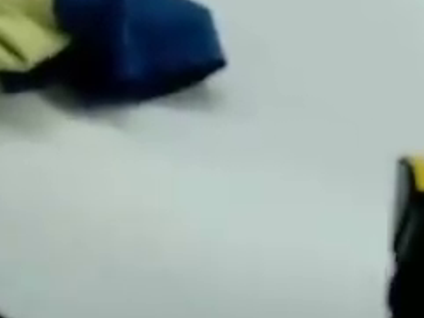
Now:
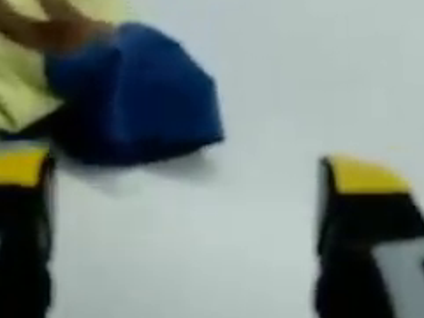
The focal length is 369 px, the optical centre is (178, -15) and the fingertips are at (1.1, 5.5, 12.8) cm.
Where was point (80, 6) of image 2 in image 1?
out of view
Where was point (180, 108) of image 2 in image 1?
[184, 36]
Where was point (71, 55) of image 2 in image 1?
out of view
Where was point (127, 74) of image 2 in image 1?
[133, 4]
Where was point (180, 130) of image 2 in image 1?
[186, 58]
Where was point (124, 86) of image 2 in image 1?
[131, 16]
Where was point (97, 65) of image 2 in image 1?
[102, 1]
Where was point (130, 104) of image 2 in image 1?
[136, 38]
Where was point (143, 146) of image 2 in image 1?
[152, 78]
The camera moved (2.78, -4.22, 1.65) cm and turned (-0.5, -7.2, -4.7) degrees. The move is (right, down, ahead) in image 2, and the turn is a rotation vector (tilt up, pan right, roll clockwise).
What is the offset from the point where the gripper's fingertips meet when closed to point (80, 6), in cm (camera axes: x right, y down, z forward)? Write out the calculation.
In image 1: out of view, so can't triangulate
Estimated depth: about 28.8 cm
Right of the camera: about -7.9 cm
Down from the camera: about 1.7 cm
Offset = (right, down, depth) - fingertips = (-7.9, 1.7, 28.8) - (1.1, 5.5, 12.8) = (-9.0, -3.8, 16.0) cm
Is that point where the fingertips would close? no
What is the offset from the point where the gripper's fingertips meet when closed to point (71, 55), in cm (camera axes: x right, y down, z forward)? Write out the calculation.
In image 1: out of view, so can't triangulate
Estimated depth: about 19.1 cm
Right of the camera: about -5.8 cm
Down from the camera: about 3.8 cm
Offset = (right, down, depth) - fingertips = (-5.8, 3.8, 19.1) - (1.1, 5.5, 12.8) = (-6.9, -1.7, 6.3) cm
Is that point where the fingertips would close? no
